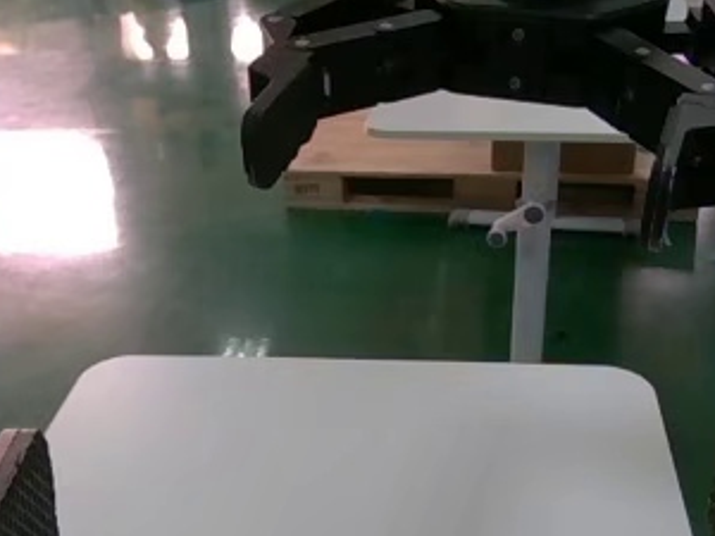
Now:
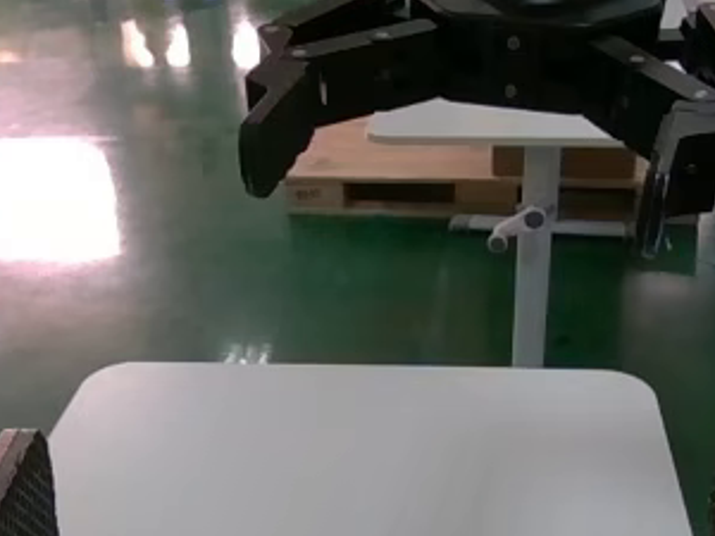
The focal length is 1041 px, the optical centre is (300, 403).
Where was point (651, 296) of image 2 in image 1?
[650, 292]
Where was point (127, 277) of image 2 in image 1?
[125, 270]
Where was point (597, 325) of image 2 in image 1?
[595, 321]
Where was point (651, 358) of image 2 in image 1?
[650, 354]
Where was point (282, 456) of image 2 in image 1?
[280, 452]
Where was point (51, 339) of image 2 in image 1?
[48, 332]
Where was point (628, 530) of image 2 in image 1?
[626, 527]
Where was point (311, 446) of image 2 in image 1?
[309, 442]
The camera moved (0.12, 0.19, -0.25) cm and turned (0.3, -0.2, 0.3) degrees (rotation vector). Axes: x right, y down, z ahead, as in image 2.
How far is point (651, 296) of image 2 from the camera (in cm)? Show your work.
Same point in image 1: (650, 292)
Lens distortion: small
With the camera's turn undone = (650, 292) rotated by (-0.3, 0.2, -0.3) degrees = (653, 296)
Shift in x = 653 − 651 = 2 px, too small to triangulate
Estimated depth ≈ 221.0 cm
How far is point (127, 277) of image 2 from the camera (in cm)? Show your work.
Same point in image 1: (125, 270)
Lens distortion: small
With the camera's turn undone = (125, 270) rotated by (-0.3, 0.2, -0.3) degrees = (128, 277)
Shift in x = 128 − 127 = 1 px, too small to triangulate
Estimated depth ≈ 267.3 cm
